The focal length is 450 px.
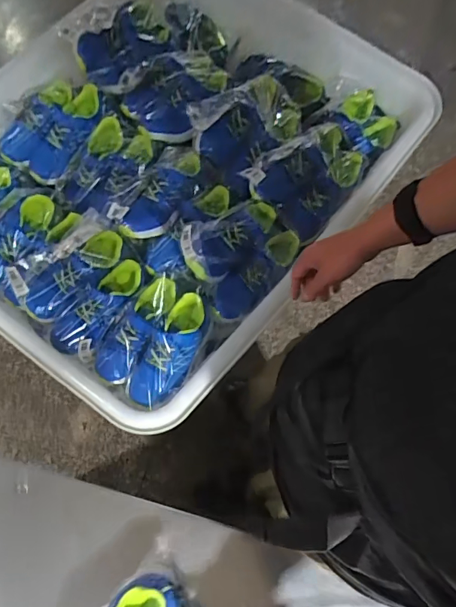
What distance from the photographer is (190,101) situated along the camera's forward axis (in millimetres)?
976

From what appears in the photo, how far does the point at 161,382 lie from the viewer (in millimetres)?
742

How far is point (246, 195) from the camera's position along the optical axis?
937 millimetres

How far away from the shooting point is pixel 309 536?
45.4cm

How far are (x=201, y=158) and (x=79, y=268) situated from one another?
34.6 centimetres

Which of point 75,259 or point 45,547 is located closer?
point 45,547

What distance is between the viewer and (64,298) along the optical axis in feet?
2.509

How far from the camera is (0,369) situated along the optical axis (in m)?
1.334

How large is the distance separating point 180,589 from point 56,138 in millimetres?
850

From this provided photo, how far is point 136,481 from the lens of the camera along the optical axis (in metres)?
1.251

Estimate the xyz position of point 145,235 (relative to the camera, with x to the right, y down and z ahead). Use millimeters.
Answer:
(-159, -117, 857)

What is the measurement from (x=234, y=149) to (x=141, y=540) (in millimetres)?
759

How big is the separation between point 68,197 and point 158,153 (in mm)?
201

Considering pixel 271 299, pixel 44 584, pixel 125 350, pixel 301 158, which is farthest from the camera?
pixel 301 158

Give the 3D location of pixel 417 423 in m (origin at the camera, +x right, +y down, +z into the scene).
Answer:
(0.128, 0.086, 0.321)

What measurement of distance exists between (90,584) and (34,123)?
2.793 ft

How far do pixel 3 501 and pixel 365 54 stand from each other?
1129 mm

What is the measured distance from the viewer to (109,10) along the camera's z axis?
1.049 m

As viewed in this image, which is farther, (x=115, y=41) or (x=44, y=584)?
(x=115, y=41)

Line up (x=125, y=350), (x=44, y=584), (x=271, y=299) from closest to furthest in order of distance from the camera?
1. (x=44, y=584)
2. (x=125, y=350)
3. (x=271, y=299)

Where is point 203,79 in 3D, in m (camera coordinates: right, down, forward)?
(-0.064, -0.442, 1.036)

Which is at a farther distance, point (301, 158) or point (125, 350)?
point (301, 158)

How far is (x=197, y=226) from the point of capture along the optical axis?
0.786 metres
